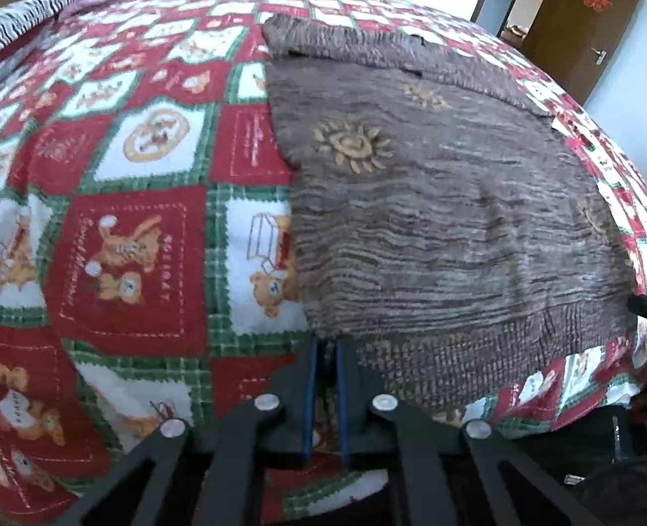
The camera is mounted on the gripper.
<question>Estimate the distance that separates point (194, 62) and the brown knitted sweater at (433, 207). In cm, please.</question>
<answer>Around 27.1 centimeters, point to point.</answer>
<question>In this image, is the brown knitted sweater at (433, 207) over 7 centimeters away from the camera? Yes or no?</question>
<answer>yes</answer>
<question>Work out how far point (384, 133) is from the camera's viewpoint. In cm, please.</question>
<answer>Maybe 20.7 centimeters.</answer>
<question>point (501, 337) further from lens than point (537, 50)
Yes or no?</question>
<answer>no</answer>
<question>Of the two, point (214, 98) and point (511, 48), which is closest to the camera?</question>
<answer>Point (214, 98) is closest.</answer>
